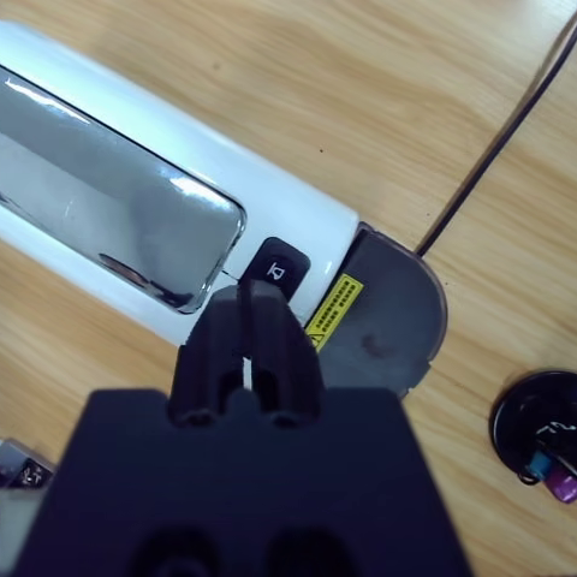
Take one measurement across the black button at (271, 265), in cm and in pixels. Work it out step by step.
Actual span ≈ 2.0 cm
Opposite edges: (254, 255), (300, 282)
Apparent span = √((300 - 254)² + (282 - 255)²) = 53 px
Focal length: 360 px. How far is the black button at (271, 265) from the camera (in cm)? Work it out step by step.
Depth = focal length · actual span / apparent span = 360 · 2.0 / 53 = 13.6 cm
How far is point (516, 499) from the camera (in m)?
0.36
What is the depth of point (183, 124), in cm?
14.9
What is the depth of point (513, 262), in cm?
32.6
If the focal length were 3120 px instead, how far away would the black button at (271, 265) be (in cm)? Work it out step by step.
Depth = focal length · actual span / apparent span = 3120 · 2.0 / 53 = 117.7 cm
